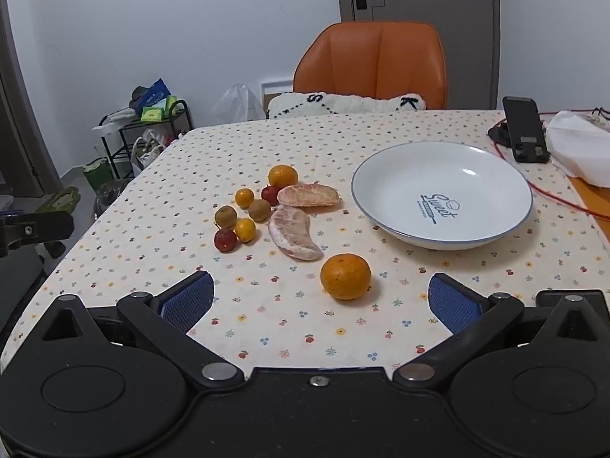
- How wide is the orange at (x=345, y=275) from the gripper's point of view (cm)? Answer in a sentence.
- Edge to edge, the orange at (x=345, y=275) spans 4.2 centimetres.
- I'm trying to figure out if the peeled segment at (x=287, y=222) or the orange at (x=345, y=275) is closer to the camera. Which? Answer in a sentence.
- In the depth comparison of the peeled segment at (x=287, y=222) and the orange at (x=345, y=275), the closer one is the orange.
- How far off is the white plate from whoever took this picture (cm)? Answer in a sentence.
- The depth of the white plate is 39.0 centimetres.
